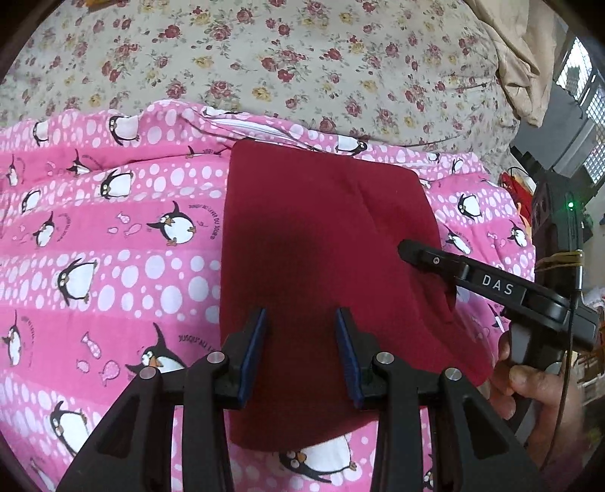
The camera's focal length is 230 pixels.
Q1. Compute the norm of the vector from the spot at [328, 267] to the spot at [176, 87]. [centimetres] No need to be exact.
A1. 30 centimetres.

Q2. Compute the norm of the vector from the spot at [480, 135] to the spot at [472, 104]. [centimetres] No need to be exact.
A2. 8 centimetres.

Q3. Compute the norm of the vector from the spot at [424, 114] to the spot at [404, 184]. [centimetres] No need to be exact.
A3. 26 centimetres.

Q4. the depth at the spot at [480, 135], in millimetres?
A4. 386 millimetres.

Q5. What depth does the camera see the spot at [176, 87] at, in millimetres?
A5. 216 millimetres.

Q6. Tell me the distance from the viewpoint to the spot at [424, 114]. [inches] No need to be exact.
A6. 13 inches.

